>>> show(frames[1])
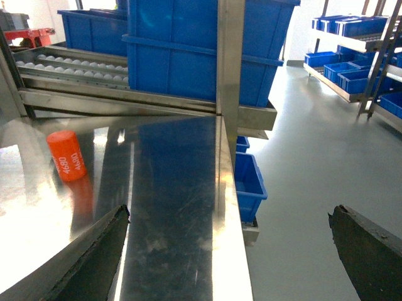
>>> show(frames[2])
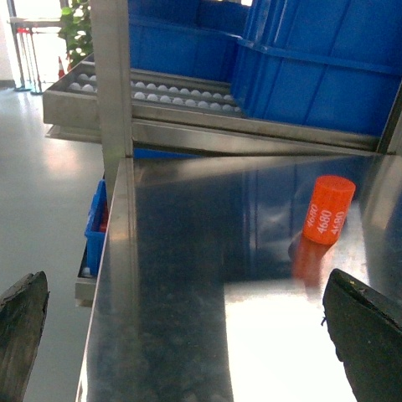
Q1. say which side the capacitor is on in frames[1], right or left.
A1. Left

